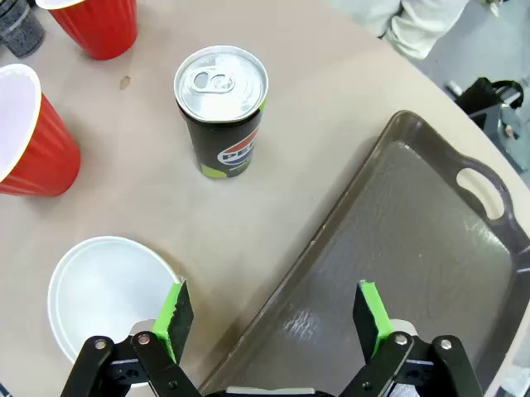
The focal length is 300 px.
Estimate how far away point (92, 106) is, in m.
0.251
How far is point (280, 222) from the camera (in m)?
0.257
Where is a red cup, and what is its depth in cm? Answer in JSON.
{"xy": [39, 152], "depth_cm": 15.7}
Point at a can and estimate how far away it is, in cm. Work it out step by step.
Position in the image: (221, 82)
Edges: (186, 124), (265, 96)
Apparent size = √((265 − 186)² + (124 − 96)²) = 84 px
Actual size ≈ 4.5 cm
Distance = focal length × actual size / apparent size = 300 × 4.5 / 84 = 16.1 cm
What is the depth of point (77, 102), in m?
0.250
